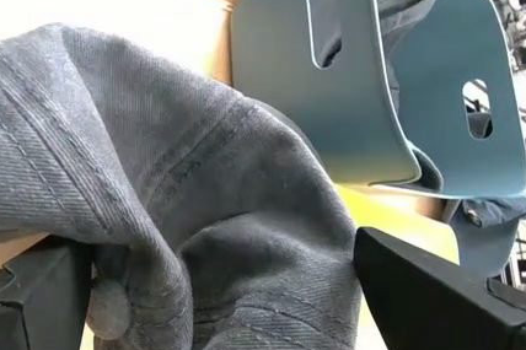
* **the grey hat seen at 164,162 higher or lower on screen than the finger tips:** Higher.
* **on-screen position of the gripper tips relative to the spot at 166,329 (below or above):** Above.
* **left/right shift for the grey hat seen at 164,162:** Left by 2.5 centimetres.
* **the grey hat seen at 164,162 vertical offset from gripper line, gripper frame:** Up by 2.1 centimetres.
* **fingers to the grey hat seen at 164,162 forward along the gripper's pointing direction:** 1.0 centimetres.
